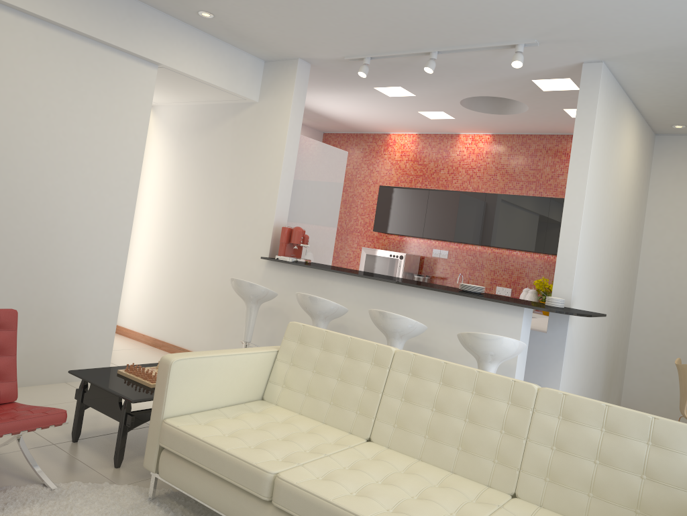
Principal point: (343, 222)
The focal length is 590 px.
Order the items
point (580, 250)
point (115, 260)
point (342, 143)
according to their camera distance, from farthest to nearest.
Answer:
point (342, 143), point (115, 260), point (580, 250)

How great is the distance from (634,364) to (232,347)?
4.39 meters

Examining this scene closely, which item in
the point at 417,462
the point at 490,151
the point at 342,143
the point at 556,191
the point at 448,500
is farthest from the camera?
the point at 342,143

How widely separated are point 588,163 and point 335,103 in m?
3.62

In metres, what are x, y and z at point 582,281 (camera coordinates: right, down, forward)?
(1.95, 0.48, 4.86)

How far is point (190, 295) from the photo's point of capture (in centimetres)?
639

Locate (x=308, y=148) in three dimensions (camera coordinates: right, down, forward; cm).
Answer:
(-37, -79, 637)

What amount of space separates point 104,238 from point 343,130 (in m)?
4.91

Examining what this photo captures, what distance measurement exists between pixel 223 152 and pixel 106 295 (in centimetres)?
202

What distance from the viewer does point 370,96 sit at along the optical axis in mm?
6924

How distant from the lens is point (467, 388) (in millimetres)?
2937

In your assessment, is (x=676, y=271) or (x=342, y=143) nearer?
(x=676, y=271)

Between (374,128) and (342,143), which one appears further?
(342,143)

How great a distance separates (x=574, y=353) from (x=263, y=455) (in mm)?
3144

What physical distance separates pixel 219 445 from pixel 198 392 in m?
0.48

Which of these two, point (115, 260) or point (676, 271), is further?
point (676, 271)

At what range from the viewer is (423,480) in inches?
106

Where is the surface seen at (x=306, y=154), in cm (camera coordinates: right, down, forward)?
(-39, -73, 635)

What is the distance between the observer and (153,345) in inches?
261

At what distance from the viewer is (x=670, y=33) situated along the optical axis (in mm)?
4060

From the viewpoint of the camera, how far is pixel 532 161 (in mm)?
7535

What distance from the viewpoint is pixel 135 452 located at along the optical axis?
3631mm

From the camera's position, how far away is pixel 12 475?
3098mm
